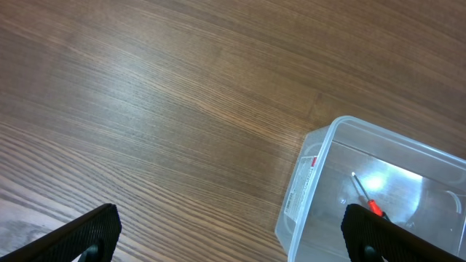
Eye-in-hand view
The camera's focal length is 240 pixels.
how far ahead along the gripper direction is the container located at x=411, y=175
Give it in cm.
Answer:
23.3 cm
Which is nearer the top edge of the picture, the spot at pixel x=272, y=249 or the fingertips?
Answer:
The fingertips
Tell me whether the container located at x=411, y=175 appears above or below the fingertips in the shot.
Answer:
Above
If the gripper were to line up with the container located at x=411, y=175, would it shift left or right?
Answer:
Right
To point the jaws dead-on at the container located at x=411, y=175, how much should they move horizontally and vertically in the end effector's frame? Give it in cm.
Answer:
28.3 cm to the right, 15.4 cm down
